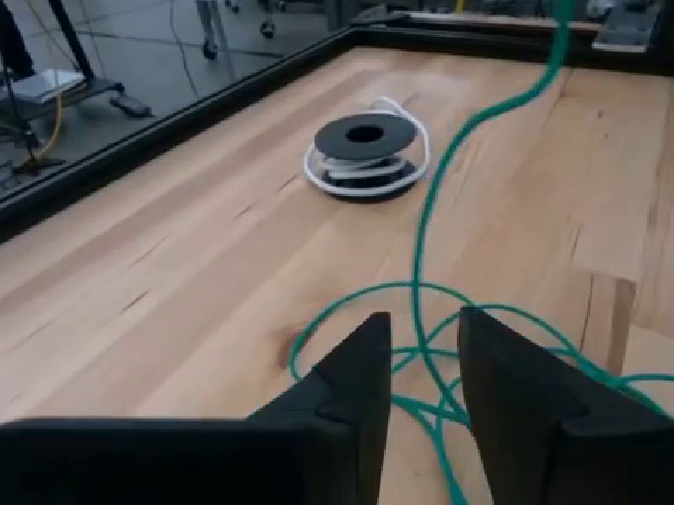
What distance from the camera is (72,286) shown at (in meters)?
0.272

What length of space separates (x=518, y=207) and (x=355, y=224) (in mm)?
103

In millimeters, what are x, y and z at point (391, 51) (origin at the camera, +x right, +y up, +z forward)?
(68, 245, 552)

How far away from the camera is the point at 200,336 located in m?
0.229

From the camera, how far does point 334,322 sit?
22.4 cm

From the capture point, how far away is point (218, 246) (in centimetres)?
28.4

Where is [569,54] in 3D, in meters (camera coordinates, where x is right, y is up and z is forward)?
(0.242, 0.207, 0.450)

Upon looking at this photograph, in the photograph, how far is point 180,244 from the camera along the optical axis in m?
0.291

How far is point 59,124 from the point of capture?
2.512 m

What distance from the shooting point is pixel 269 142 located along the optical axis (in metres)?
0.389

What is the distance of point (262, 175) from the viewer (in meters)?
0.347

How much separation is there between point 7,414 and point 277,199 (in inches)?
7.18

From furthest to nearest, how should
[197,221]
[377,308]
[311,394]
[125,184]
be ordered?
[125,184] > [197,221] > [377,308] > [311,394]

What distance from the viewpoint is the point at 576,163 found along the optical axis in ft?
1.014

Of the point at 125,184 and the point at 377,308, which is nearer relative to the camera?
the point at 377,308

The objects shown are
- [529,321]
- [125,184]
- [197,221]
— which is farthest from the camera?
[125,184]

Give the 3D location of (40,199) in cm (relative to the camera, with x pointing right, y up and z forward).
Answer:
(-19.9, 3.6, 32.8)

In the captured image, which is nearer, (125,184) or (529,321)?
(529,321)

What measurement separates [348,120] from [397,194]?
0.221 ft

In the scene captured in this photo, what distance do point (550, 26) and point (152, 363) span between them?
1.807 feet

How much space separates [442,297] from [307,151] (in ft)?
0.634

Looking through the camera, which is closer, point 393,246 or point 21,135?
point 393,246

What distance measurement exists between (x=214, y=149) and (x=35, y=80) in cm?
272.1
